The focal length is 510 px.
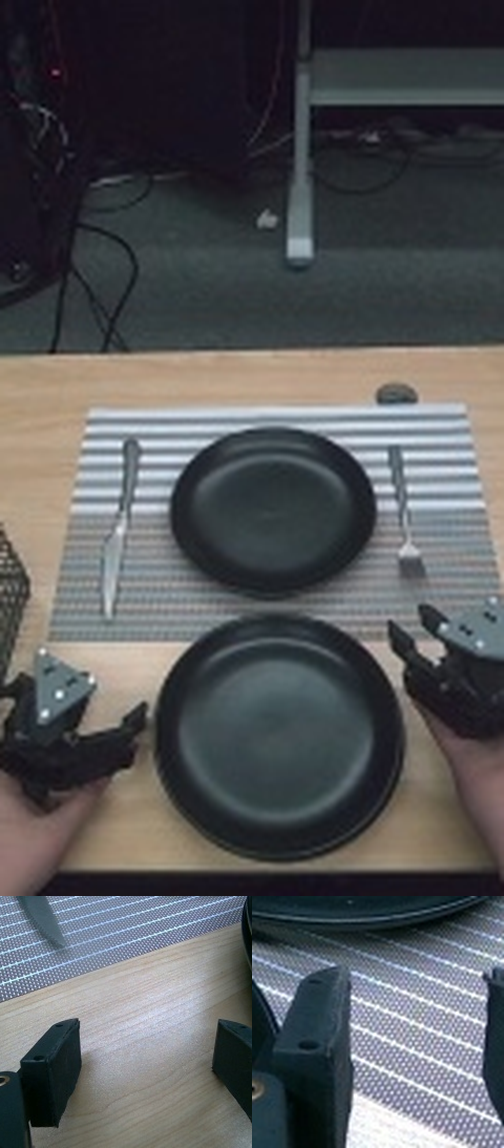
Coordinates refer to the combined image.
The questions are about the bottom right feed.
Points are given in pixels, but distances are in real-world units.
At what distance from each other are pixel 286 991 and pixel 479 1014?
0.080 meters

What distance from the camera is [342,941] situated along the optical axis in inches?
9.19

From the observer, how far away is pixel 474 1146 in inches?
6.71

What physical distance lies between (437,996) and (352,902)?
63mm

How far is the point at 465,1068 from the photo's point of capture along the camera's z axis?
189 mm

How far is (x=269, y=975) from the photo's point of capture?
0.721 ft

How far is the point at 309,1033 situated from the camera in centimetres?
7.9

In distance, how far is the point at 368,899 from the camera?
0.782 feet

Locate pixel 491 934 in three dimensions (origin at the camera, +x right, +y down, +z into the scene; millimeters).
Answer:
(53, -41, 237)

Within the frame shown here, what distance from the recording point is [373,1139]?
17.2 cm

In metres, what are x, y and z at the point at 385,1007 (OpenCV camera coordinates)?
(0.003, -0.006, 0.208)

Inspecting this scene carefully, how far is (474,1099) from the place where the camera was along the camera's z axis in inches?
7.14

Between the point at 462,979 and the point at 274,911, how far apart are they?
8.4 cm

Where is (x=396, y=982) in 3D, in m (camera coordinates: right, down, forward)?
(0.008, -0.017, 0.217)

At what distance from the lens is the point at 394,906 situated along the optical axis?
0.739 ft
